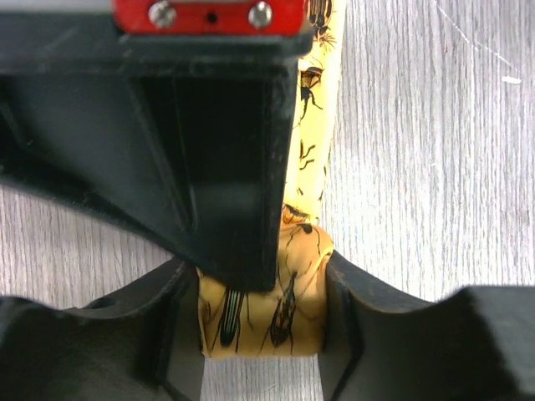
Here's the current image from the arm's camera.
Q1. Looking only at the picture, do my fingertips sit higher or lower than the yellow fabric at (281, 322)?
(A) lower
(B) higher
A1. B

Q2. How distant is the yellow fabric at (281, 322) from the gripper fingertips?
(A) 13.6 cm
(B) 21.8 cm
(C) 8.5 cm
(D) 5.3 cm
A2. D

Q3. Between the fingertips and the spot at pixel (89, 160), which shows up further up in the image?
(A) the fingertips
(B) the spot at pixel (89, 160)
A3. B

